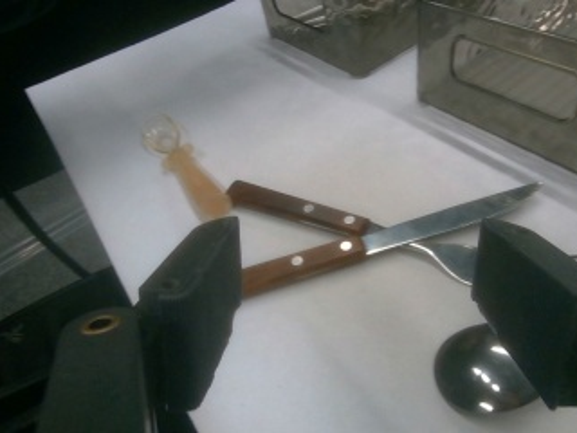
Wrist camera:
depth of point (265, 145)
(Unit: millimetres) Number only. 302
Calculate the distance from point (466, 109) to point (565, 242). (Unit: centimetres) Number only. 11.3
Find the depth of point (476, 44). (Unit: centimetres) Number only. 23.2
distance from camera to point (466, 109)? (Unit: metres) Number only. 0.260
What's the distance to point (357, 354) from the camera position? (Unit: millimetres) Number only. 182
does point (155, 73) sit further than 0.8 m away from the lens No
